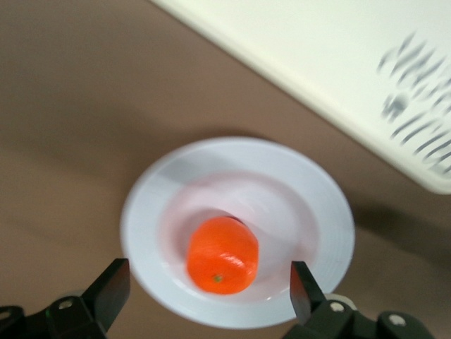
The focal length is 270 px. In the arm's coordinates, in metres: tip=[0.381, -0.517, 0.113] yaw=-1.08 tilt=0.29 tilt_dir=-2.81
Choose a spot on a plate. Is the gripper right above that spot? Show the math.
Plate: pixel (257, 181)
Where the gripper would land: (222, 193)
Offset right in the image ≈ 0.034 m
Offset up in the image ≈ 0.013 m
Image right, in the arm's axes = (cos(yaw), sin(yaw)) = (cos(-1.08), sin(-1.08)) = (0.471, -0.882)
Image up, in the arm's axes = (-sin(yaw), cos(yaw)) = (0.882, 0.471)
Move = offset right × image right + offset up × image up = 0.034 × (0.471, -0.882) + 0.013 × (0.882, 0.471) = (0.027, -0.024) m
New position = tip + move = (0.381, -0.517) + (0.027, -0.024) = (0.408, -0.541) m
Length of the move = √(0.027² + (-0.024)²) = 0.036 m
Lined up (within 0.02 m)? 0.036 ≥ 0.02, so no
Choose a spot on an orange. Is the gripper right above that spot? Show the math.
Orange: pixel (223, 250)
Where the gripper would land: (222, 193)
Offset right in the image ≈ 0.002 m
Offset up in the image ≈ -0.032 m
Image right, in the arm's axes = (cos(yaw), sin(yaw)) = (cos(-1.08), sin(-1.08)) = (0.471, -0.882)
Image up, in the arm's axes = (-sin(yaw), cos(yaw)) = (0.882, 0.471)
Move = offset right × image right + offset up × image up = 0.002 × (0.471, -0.882) + (-0.032) × (0.882, 0.471) = (-0.027, -0.017) m
New position = tip + move = (0.381, -0.517) + (-0.027, -0.017) = (0.354, -0.534) m
Length of the move = √((-0.027)² + (-0.017)²) = 0.032 m
Lined up (within 0.02 m)? 0.032 ≥ 0.02, so no
